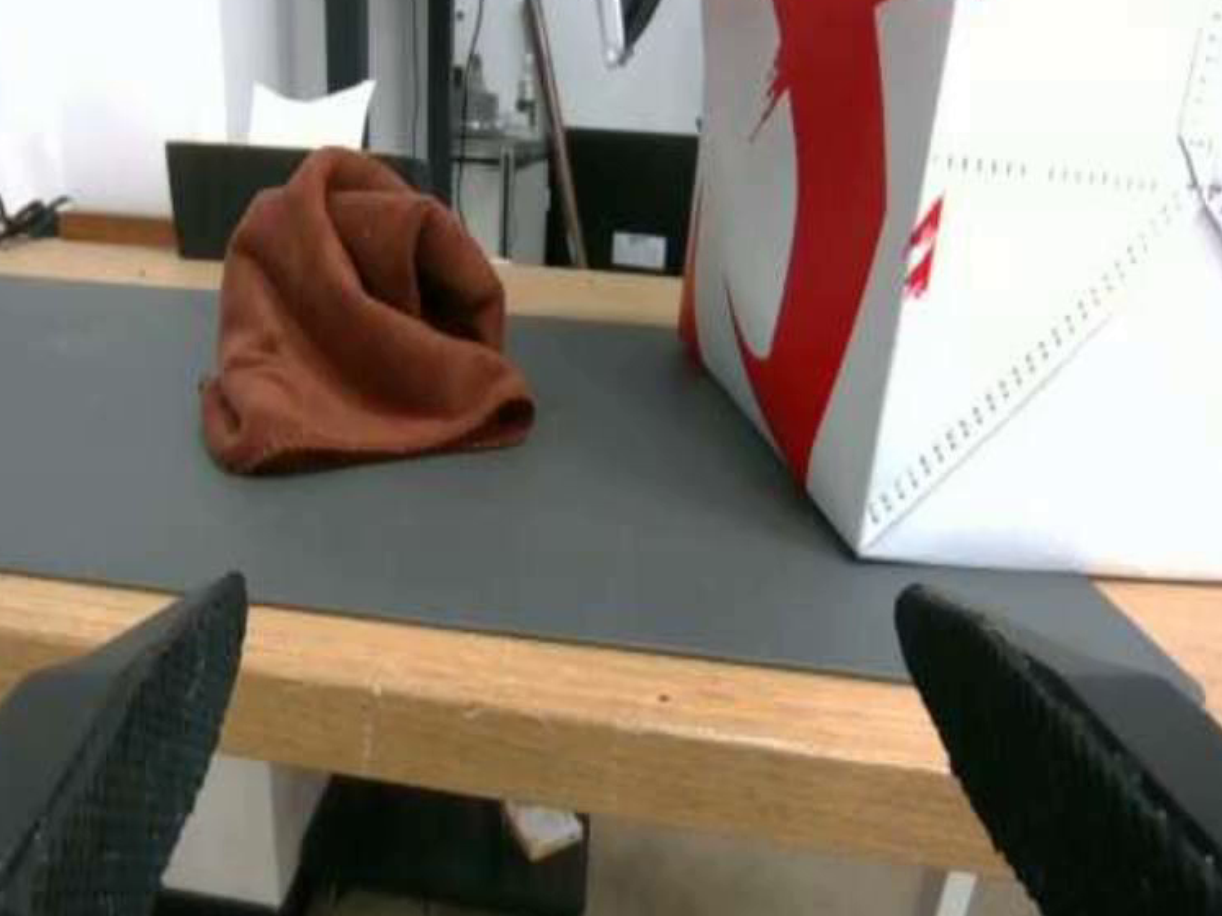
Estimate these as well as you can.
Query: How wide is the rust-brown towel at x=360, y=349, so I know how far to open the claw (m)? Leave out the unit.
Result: 0.125
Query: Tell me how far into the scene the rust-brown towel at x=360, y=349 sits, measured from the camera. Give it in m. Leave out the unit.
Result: 0.344
